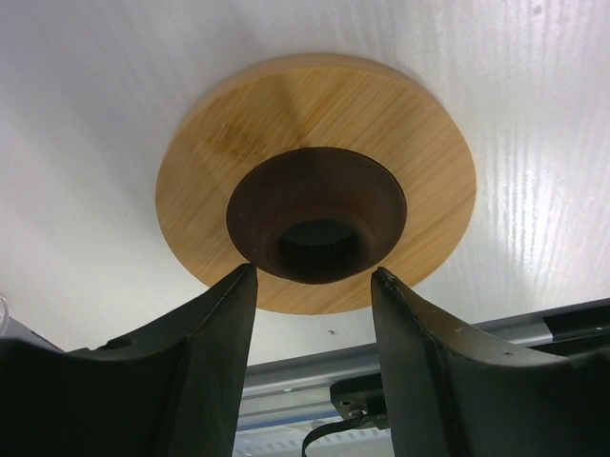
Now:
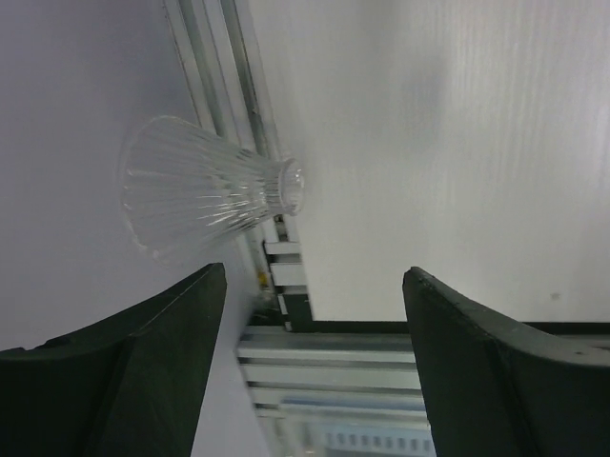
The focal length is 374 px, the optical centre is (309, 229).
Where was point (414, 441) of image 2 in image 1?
[278, 443]
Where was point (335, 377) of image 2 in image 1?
hidden
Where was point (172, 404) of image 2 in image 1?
on the gripper
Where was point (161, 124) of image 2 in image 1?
out of view
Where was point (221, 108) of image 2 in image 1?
out of view
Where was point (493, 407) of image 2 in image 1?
on the gripper
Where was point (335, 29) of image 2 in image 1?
out of view
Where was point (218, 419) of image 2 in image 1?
out of view
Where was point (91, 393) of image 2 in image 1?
on the gripper
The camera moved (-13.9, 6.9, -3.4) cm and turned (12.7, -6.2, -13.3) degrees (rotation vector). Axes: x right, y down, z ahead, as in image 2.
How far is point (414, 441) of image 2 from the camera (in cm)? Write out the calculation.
Same point in image 1: (278, 443)
Lens distortion: small
Without the rotation = (278, 443) rotated by (-12.7, 6.2, 13.3) degrees = (250, 556)
Shift in x = 250 - 414 = -164 px
Pixels from centre = 250 - 309 = -59 px
Depth = (focal length · move right - pixels from centre · move ahead) / shift = (374 · (-13.9) - (-59) · (-3.4)) / (-164) = (-5198.6 - 200.6) / (-164) = -5399.2 / (-164) = 32.9 cm
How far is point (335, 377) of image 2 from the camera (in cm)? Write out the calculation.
Same point in image 1: hidden, so can't triangulate
Depth by eye ≈ 30.7 cm
